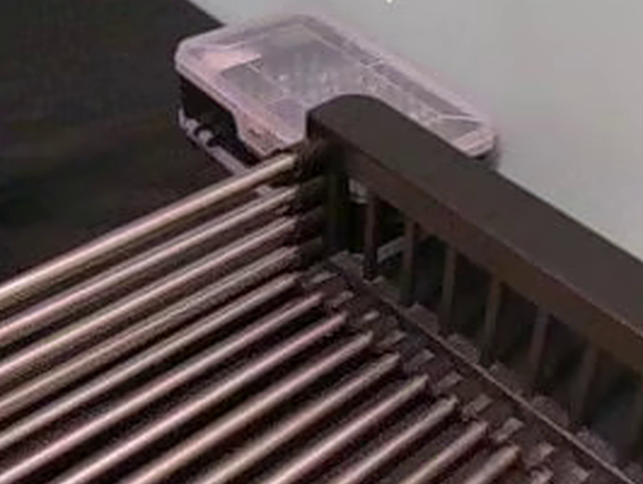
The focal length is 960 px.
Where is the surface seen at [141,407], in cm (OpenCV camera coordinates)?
(-6.6, 6.2, 37.2)

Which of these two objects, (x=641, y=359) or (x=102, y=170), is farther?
(x=102, y=170)

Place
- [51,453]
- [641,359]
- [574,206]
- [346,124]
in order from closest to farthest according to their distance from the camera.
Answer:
[641,359], [51,453], [346,124], [574,206]

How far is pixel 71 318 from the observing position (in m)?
0.36

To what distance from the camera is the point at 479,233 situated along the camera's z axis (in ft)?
1.09

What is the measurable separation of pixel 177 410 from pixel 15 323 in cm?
6.7

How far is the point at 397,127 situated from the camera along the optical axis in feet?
1.25

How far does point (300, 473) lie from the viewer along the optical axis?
0.34 metres

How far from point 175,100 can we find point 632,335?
1.133 ft

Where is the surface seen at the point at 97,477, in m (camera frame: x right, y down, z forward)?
(-0.077, 0.083, 0.349)

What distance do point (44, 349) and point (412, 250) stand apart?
0.14m

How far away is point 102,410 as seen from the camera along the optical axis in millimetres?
369

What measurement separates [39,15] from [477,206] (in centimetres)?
40.5

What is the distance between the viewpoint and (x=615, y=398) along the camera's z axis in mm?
327

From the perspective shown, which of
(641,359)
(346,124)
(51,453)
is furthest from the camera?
(346,124)

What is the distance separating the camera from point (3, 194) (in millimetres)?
495

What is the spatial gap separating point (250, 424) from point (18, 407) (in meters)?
0.08

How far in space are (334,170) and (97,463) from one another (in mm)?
143

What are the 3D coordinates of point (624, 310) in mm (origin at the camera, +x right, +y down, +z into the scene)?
(98, 22, 297)

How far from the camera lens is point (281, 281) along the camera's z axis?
1.380 ft

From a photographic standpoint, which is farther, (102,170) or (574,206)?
(102,170)

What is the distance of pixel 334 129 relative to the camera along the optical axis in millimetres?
381

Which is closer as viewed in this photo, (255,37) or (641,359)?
(641,359)
